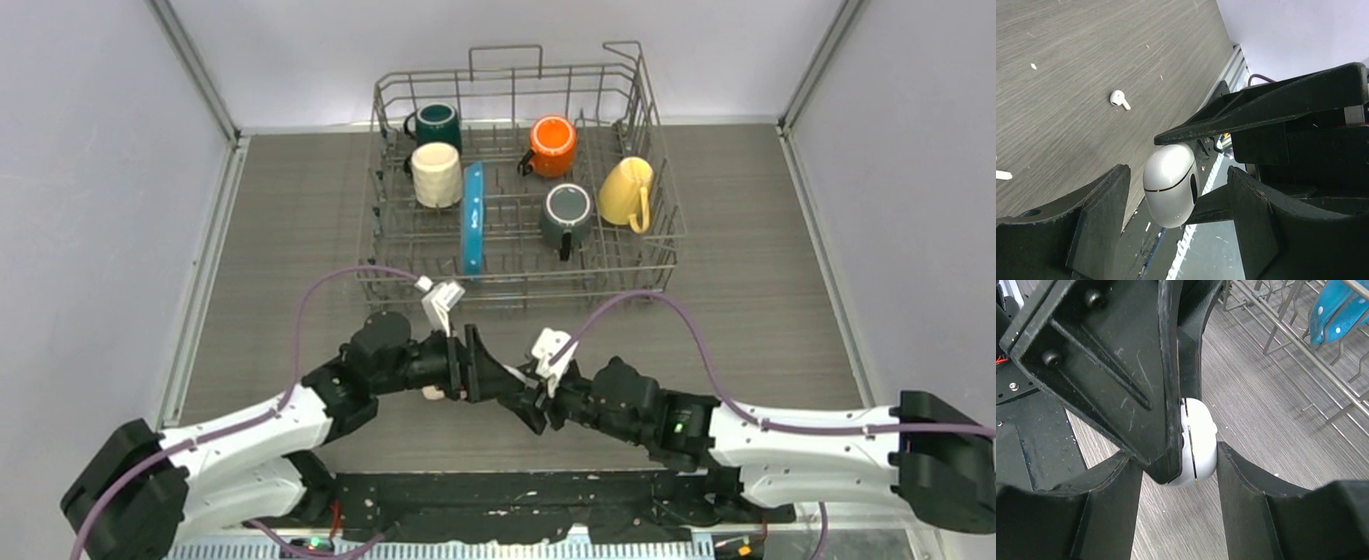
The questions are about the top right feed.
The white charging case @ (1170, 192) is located 3 cm from the end effector's fingertips.
